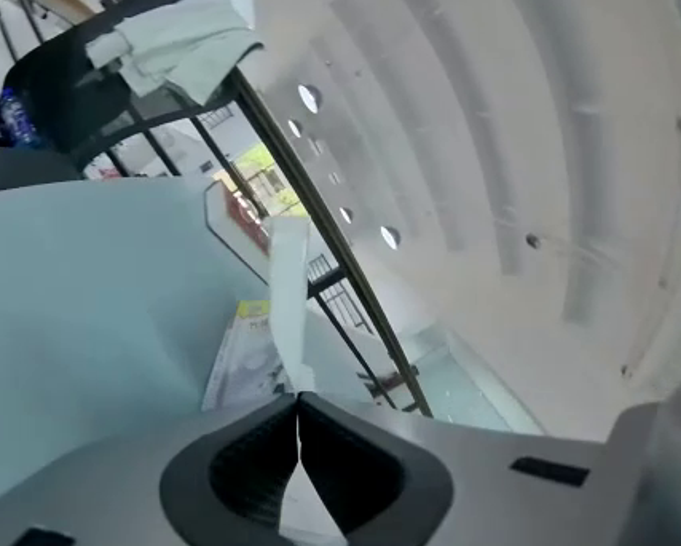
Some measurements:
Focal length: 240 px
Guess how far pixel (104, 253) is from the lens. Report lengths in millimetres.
139 millimetres
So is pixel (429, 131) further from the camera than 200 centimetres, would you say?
Yes
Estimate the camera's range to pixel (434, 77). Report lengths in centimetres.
295.2 centimetres
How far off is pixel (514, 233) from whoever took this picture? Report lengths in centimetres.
365.5 centimetres
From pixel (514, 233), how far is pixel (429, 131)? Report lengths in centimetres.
218.7 centimetres
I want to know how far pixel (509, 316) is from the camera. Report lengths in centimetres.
377.4 centimetres
